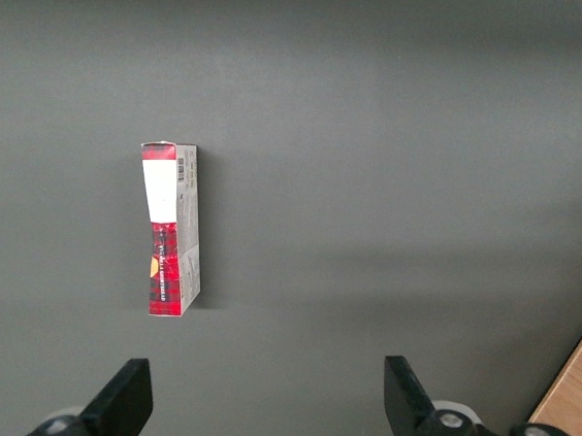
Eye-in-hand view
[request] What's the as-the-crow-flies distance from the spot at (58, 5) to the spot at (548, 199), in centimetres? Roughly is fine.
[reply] ~68 centimetres.
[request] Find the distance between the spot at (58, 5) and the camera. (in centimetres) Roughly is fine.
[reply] ~51 centimetres.
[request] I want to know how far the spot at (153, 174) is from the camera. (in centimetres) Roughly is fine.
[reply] ~46 centimetres.
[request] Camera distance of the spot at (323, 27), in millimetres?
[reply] ~509 millimetres.
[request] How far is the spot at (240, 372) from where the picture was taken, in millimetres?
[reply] ~583 millimetres.
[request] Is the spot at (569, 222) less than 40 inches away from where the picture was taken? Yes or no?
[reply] Yes.
